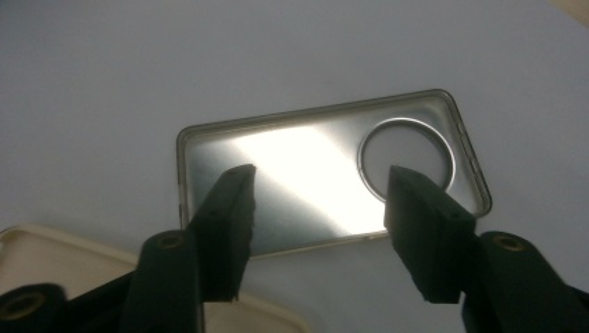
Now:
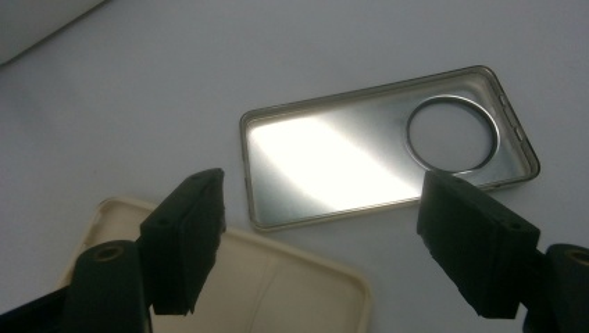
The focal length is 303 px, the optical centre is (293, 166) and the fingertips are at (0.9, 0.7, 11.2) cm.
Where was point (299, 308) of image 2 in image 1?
out of view
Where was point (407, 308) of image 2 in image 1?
out of view
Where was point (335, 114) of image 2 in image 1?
[285, 133]
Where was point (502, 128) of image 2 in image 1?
[457, 157]
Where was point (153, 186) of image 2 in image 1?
[69, 213]
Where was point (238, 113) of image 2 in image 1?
[176, 127]
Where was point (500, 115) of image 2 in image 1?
[457, 144]
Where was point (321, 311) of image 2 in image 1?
out of view
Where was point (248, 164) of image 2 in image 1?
[185, 188]
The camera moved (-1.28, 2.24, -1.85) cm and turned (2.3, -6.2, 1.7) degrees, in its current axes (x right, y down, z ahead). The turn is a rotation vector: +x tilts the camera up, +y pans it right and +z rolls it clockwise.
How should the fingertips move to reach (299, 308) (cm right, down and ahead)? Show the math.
In image 1: out of view, so can't triangulate
Depth ≈ 16.0 cm
Right of the camera = (x - centre x) × depth / focal length = (299 - 293) × 16.0 / 303 = 0.3 cm
Down from the camera = (y - centre y) × depth / focal length = (308 - 166) × 16.0 / 303 = 7.5 cm
From the fingertips = (right, down, depth) - fingertips = (0.3, 7.5, 16.0) - (0.9, 0.7, 11.2) = (-0.6, 6.8, 4.8) cm
Between the fingers? no
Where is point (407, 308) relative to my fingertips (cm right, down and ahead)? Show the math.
In image 1: out of view, so can't triangulate
Depth ≈ 15.7 cm
Right of the camera = (x - centre x) × depth / focal length = (407 - 293) × 15.7 / 303 = 5.9 cm
Down from the camera = (y - centre y) × depth / focal length = (308 - 166) × 15.7 / 303 = 7.4 cm
From the fingertips = (right, down, depth) - fingertips = (5.9, 7.4, 15.7) - (0.9, 0.7, 11.2) = (5.0, 6.7, 4.5) cm
Between the fingers? no
